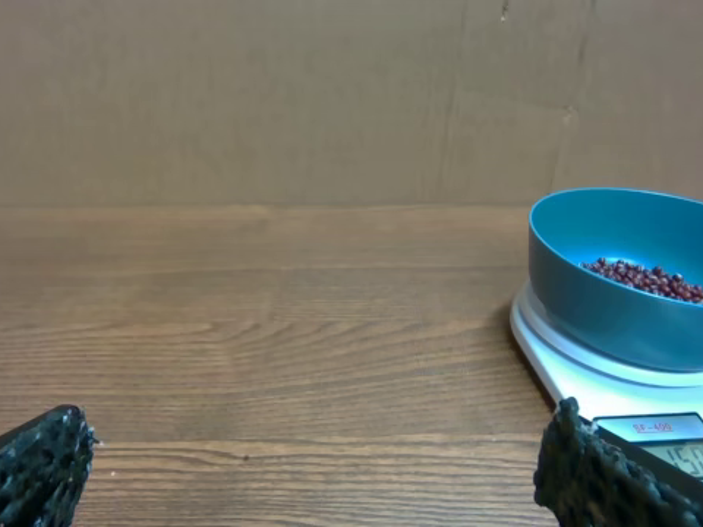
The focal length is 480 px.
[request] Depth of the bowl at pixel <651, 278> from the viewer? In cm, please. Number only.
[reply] 38.3
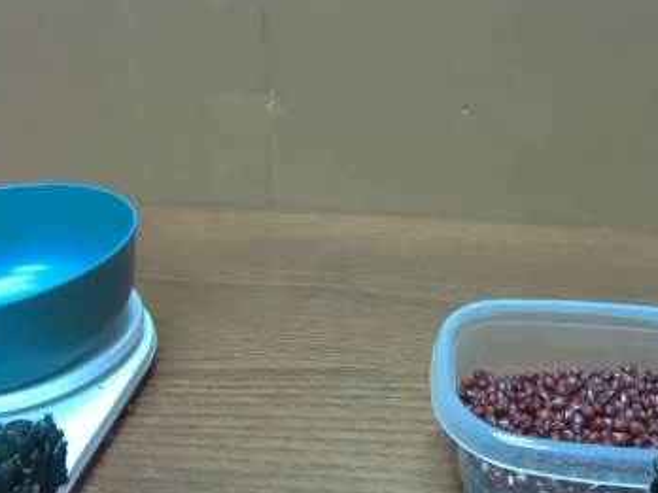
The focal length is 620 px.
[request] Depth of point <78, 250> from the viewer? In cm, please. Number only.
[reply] 43.5
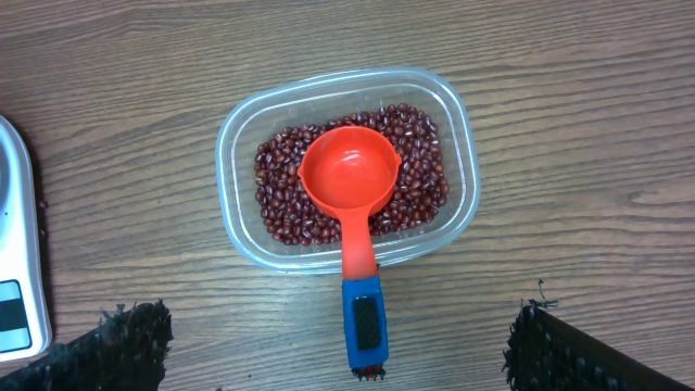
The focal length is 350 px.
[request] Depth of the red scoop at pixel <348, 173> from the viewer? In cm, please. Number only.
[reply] 25.3
